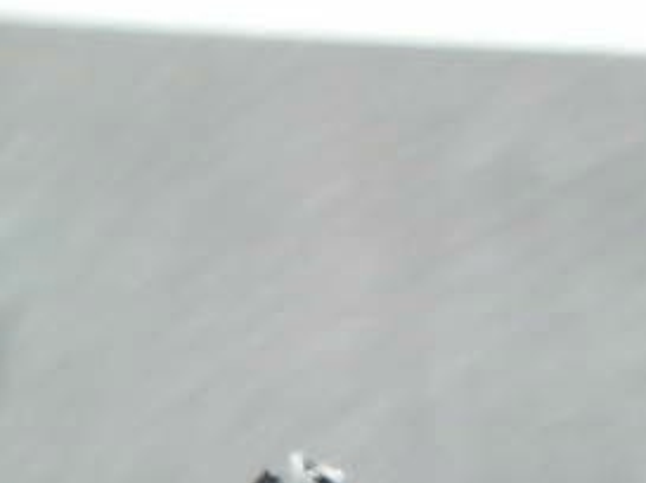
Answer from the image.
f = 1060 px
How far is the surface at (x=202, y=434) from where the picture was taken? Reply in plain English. Seen from the camera, the surface at (x=202, y=434) lies at a depth of 485 millimetres.
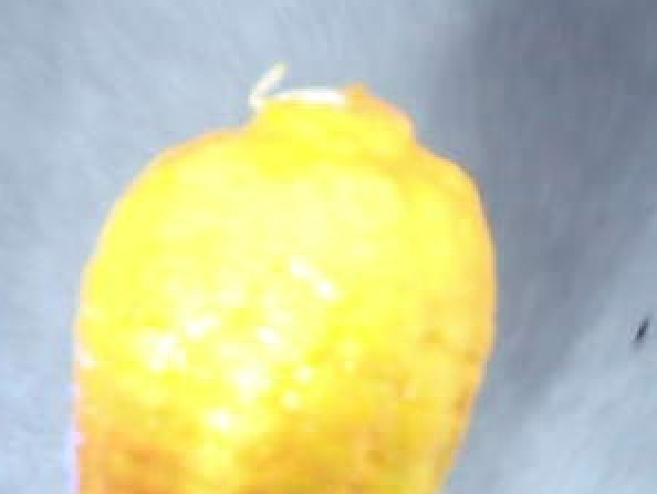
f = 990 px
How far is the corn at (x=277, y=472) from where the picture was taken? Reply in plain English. Seen from the camera, the corn at (x=277, y=472) lies at a depth of 86 millimetres.
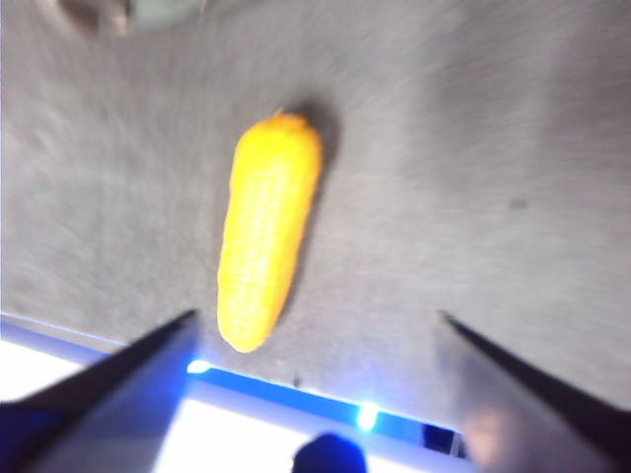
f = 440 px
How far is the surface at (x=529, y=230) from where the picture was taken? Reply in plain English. Seen from the camera, the surface at (x=529, y=230) lies at a depth of 226 millimetres.
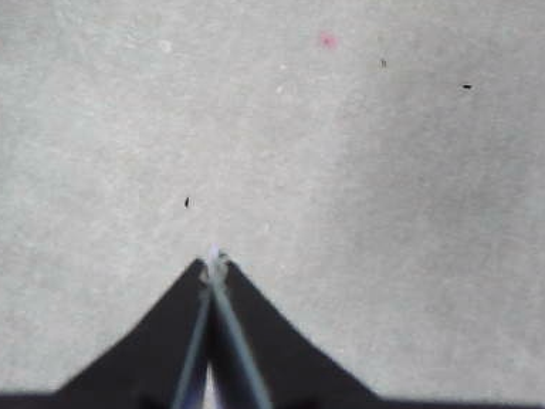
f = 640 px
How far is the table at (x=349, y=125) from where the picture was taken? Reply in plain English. Seen from the camera, the table at (x=349, y=125) lies at a depth of 385 millimetres.
